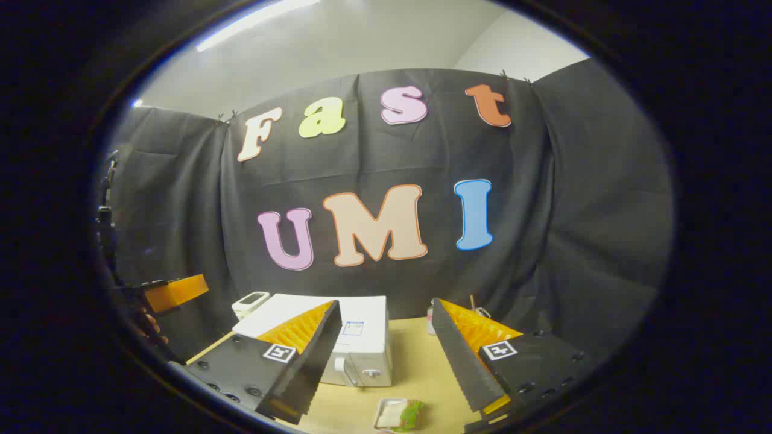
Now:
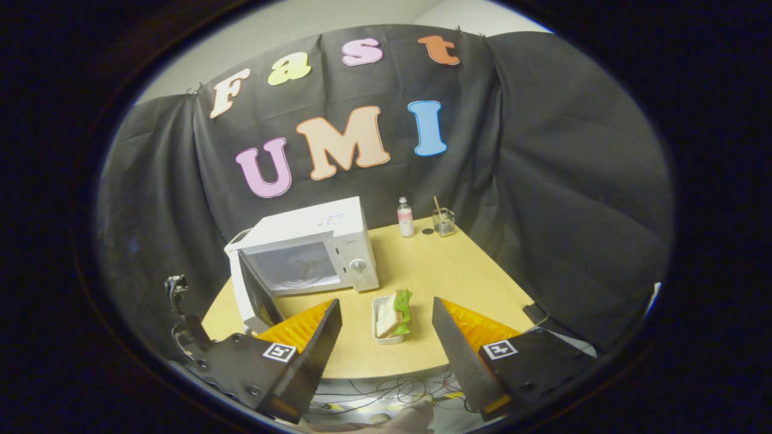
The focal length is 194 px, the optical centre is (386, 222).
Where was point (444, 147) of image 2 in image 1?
[489, 239]
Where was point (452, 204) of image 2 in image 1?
[488, 300]
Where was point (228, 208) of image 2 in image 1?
[244, 266]
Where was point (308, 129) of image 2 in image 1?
[336, 206]
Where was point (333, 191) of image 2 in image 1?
[358, 280]
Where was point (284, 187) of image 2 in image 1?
[305, 264]
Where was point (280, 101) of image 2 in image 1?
[309, 161]
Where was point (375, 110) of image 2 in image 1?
[416, 190]
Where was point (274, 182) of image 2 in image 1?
[295, 256]
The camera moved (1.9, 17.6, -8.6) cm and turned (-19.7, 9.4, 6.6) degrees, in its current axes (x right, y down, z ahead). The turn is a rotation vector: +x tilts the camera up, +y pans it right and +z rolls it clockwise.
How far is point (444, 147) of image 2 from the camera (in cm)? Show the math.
Match in image 1: (489, 239)
Lens distortion: too large to triangulate
Depth by eye ≈ 82.3 cm
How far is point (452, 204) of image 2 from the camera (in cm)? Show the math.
Match in image 1: (488, 300)
Lens distortion: too large to triangulate
Depth by eye ≈ 96.3 cm
